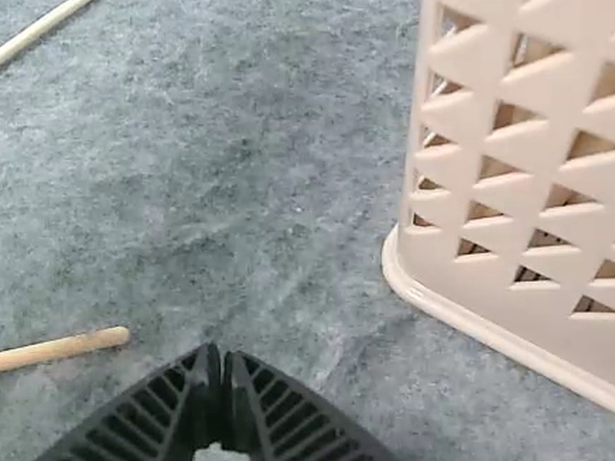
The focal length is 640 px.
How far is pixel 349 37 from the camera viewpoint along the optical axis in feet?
0.863

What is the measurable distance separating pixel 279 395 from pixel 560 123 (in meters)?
0.074

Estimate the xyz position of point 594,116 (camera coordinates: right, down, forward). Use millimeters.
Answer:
(51, -20, 121)

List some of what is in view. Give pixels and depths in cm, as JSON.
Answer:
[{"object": "basket", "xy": [567, 184], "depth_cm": 13.6}]

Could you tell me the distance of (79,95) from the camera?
0.820 ft

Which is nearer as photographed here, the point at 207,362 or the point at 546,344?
the point at 207,362

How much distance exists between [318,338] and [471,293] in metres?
0.045

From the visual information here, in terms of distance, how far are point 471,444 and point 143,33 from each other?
0.671 feet

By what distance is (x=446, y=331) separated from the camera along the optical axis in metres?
0.189

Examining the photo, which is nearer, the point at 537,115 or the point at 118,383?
the point at 537,115

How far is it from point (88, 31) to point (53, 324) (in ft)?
0.461

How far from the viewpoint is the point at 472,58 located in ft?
0.419

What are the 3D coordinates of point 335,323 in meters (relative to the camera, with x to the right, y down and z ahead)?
(0.008, 0.027, 0.191)

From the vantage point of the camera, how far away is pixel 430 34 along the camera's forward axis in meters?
0.129

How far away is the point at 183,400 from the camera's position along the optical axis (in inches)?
4.42

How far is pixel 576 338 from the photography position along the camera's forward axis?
0.563ft

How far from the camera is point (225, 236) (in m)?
0.210
